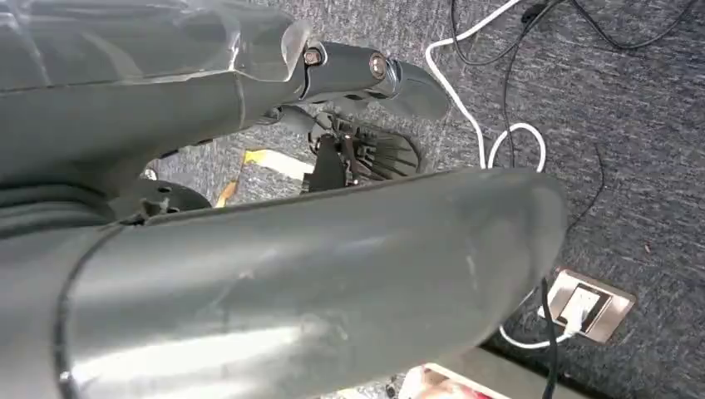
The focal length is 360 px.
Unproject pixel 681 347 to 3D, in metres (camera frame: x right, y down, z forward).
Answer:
(0.564, 0.249, 0.612)

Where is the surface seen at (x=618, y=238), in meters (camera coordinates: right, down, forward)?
(0.444, 0.061, 0.593)

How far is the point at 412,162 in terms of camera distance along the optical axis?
69.7 cm

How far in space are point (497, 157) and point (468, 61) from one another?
171 mm

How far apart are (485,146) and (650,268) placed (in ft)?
1.09

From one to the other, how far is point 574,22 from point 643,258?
0.39 m

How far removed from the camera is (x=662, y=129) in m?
0.52

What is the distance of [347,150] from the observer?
2.324ft

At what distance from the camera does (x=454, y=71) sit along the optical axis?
0.61 meters

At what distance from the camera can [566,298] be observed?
661 mm

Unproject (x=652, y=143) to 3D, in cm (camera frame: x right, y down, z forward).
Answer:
(44.6, -8.6, 53.0)

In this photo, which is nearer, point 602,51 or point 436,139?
point 602,51

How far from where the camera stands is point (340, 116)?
742mm

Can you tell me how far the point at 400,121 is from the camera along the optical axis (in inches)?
27.26

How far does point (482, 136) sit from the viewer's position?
0.63m

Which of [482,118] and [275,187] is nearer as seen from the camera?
[482,118]

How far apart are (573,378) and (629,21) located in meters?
0.65

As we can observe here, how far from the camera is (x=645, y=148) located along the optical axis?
21.07 inches

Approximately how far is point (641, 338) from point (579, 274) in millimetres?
156

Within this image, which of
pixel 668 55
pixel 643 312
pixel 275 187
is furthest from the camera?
pixel 275 187

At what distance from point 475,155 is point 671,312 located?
41.5 centimetres

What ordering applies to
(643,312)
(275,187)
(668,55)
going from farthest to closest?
1. (275,187)
2. (643,312)
3. (668,55)

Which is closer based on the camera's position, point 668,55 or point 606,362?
point 668,55
